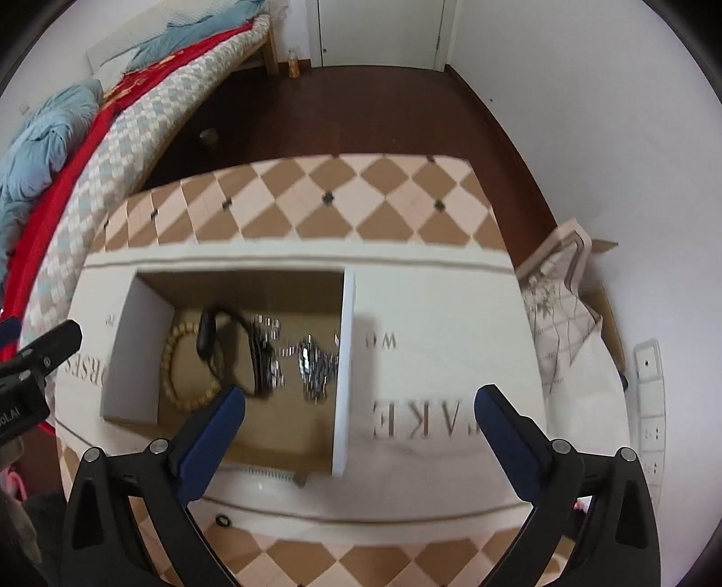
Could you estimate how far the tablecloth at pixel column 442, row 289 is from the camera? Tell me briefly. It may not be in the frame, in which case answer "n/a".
Estimated at 9.5 inches.

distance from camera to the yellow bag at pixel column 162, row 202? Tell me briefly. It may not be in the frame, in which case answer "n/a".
n/a

